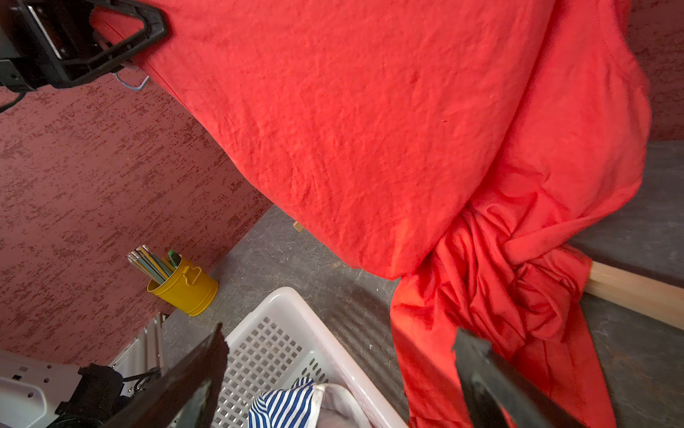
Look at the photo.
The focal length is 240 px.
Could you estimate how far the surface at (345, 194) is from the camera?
0.251m
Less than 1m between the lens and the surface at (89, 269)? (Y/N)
Y
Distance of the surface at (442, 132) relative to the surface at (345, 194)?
0.114m
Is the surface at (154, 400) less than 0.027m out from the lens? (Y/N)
N
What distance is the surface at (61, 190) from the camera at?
0.524m
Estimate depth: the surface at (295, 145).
0.224m
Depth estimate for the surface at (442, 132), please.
0.241m
